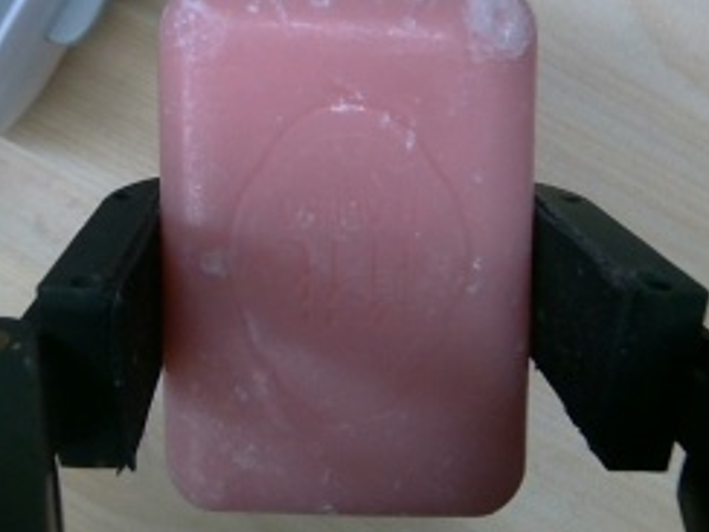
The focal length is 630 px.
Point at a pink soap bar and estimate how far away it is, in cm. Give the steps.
Pixel: (350, 85)
Opposite edges: (164, 247), (530, 247)
Size in pixels = 530 - 164 = 366 px
Actual size ≈ 4.9 cm
Depth = focal length · actual size / size in pixels = 630 · 4.9 / 366 = 8.4 cm
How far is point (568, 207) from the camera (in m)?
0.09
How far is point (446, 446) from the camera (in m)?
0.09
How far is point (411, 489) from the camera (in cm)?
8.5
